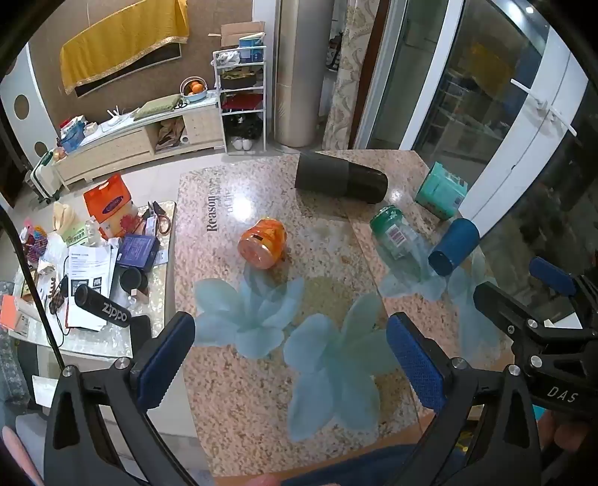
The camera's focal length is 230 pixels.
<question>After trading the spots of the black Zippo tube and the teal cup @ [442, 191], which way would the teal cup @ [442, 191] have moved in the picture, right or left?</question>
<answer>Left.</answer>
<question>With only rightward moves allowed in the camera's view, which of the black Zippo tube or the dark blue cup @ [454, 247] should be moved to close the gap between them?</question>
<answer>The black Zippo tube.</answer>
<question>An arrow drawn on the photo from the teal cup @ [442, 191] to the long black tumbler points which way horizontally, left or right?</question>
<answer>Left.</answer>
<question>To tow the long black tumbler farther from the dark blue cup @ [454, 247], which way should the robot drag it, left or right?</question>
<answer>Left.</answer>
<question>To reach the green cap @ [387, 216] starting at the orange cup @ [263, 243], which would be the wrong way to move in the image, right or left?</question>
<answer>Left.</answer>
